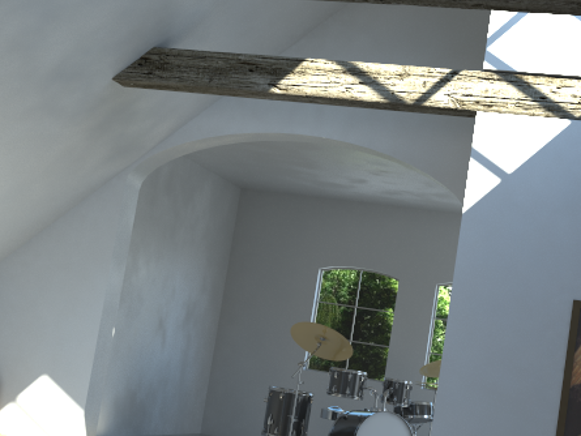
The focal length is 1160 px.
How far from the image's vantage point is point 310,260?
1354 centimetres

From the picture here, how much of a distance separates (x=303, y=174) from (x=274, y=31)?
410cm

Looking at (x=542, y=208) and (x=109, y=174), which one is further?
(x=109, y=174)

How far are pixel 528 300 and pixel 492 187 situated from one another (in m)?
0.67

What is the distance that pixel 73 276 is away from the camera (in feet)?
28.3

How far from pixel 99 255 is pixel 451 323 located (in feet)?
10.3

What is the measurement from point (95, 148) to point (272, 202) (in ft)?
19.1

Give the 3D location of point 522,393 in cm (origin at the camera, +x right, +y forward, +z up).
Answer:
(127, 633, -96)

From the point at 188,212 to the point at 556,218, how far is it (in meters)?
6.57

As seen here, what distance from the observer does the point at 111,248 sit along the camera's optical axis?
8583mm

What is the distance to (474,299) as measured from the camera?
21.3ft

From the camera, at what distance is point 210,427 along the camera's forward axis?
533 inches

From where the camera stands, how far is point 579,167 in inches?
254

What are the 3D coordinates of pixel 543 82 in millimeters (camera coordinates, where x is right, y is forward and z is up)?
(1440, 6590, 768)

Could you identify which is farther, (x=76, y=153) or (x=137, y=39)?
(x=76, y=153)

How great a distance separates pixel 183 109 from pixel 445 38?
1.93 metres

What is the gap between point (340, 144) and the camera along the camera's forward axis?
8358 mm

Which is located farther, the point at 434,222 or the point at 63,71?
the point at 434,222

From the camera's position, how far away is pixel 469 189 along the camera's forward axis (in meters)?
6.60

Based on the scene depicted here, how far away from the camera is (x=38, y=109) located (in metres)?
7.21

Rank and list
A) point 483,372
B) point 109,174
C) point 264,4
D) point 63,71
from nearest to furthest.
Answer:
point 483,372
point 63,71
point 264,4
point 109,174

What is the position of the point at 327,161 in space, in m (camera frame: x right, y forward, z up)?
(0.35, 11.12, 0.55)

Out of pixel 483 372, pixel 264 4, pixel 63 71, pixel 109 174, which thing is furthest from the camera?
pixel 109 174
